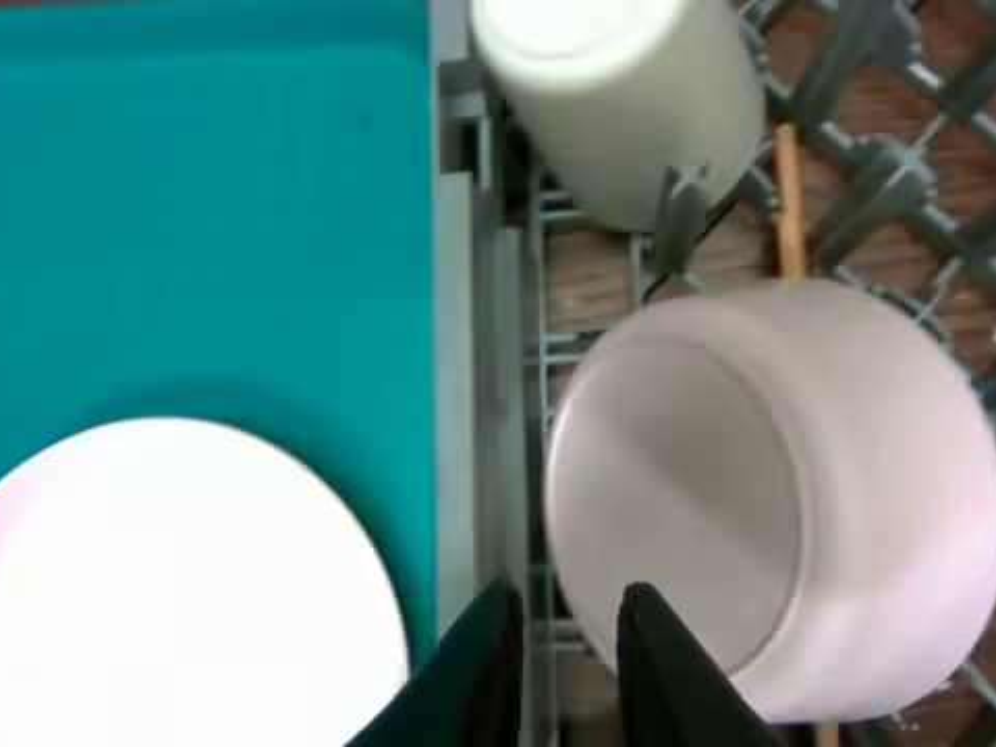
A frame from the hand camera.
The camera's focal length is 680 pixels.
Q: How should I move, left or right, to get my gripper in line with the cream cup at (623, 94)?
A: In the photo, the cream cup at (623, 94) is found to the right of the gripper.
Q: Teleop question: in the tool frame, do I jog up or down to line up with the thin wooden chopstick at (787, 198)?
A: For pointing at the thin wooden chopstick at (787, 198), the required vertical shift in the gripper's own frame is up.
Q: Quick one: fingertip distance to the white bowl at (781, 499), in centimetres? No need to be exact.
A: The white bowl at (781, 499) is located 6 cm from the end effector's fingertips.
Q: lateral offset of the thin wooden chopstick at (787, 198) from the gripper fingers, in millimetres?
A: Seen from the wrist camera, the thin wooden chopstick at (787, 198) is offset from the fingertips by 74 mm right.
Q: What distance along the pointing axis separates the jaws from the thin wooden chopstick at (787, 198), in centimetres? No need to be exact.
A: The forward distance from the fingertips along the gripper's pointing direction to the thin wooden chopstick at (787, 198) is 16 cm.
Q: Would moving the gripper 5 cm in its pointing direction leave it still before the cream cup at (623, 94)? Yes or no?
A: yes
